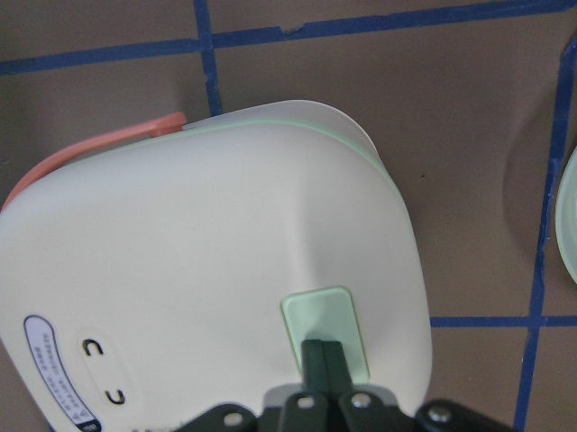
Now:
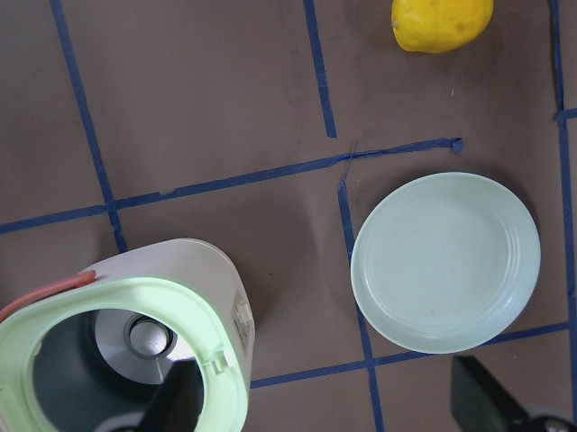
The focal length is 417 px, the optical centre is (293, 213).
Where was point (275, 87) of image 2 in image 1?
out of view
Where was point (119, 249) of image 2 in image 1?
[211, 111]
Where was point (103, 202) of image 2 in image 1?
[196, 35]
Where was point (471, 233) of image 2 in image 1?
out of view
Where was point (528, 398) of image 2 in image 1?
out of view
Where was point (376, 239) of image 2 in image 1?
out of view
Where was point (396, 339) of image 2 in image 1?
out of view
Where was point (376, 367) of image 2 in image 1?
[541, 328]
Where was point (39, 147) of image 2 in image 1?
out of view
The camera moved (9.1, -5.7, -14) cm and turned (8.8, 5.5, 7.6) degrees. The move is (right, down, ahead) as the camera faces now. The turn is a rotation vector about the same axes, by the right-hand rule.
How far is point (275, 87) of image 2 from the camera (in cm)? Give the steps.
Match in image 1: out of view, so can't triangulate
Estimated depth ≈ 42.2 cm
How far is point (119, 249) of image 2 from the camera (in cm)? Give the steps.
Match in image 1: (211, 111)
Lens distortion: small
Corrected for the turn = (211, 111) rotated by (-8.8, -5.5, -7.6) degrees = (162, 189)
Disparity in y = 189 − 249 = -60 px
Pixels from centre = 189 − 213 = -24 px
Depth = (focal length × move down − pixels from centre × move ahead) / disparity = (417 × (-5.7) − (-24) × (-14)) / (-60) = (-2376.9 − 336) / (-60) = -2712.9 / (-60) = 45.2 cm
